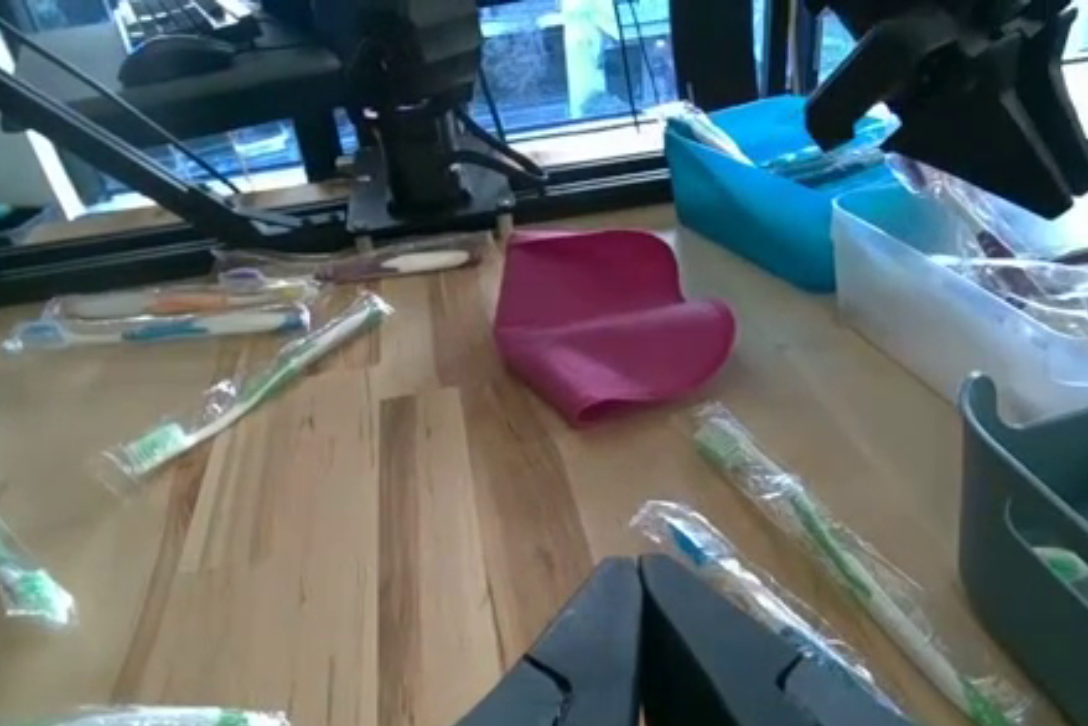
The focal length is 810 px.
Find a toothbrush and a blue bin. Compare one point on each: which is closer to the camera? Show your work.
Toothbrush: at (167, 442), depth ~ 41.6 cm
Blue bin: at (762, 214), depth ~ 51.8 cm
Compare the depths: 41.6 < 51.8
Closer to the camera: toothbrush
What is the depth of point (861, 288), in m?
0.452
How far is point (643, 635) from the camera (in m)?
0.085
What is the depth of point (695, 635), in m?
0.080
